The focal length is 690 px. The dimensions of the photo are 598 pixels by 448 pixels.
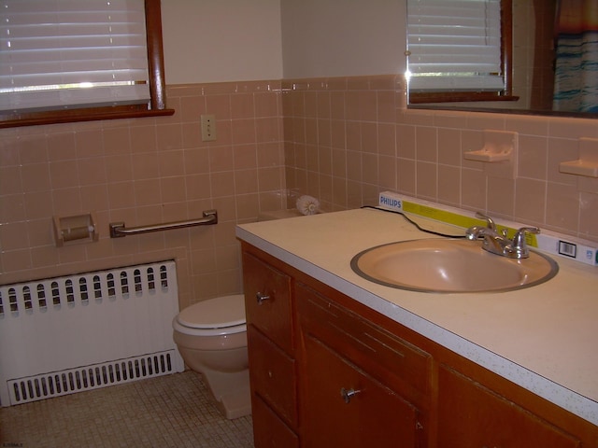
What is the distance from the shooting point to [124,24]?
2.72 meters

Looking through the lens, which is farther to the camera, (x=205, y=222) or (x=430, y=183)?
(x=205, y=222)

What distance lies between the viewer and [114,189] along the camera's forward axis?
2.82 meters

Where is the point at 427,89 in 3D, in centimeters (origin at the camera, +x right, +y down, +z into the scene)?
(40, -42, 214)

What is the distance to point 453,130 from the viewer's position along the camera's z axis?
198 cm

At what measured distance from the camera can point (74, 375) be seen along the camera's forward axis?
2.89 m

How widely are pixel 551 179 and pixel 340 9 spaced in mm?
1173

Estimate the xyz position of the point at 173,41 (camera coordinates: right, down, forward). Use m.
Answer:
(-0.51, -0.75, 2.82)

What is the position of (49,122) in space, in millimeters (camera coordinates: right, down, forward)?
(-960, -391, 2656)

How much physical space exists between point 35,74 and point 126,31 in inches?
15.4

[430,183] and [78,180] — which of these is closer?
[430,183]

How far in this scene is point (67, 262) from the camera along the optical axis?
9.21ft

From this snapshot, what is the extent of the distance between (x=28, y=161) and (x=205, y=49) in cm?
84

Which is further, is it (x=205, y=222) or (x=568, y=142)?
(x=205, y=222)

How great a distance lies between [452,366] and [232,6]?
83.7 inches

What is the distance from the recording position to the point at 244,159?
3.02m

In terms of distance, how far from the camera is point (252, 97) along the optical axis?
2.98m

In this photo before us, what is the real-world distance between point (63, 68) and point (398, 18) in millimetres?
1314

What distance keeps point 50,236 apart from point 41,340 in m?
0.43

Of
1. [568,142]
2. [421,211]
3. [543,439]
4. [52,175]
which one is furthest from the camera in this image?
[52,175]

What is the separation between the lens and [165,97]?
112 inches

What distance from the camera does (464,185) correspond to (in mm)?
1960

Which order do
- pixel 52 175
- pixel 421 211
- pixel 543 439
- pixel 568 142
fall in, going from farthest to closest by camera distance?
pixel 52 175, pixel 421 211, pixel 568 142, pixel 543 439
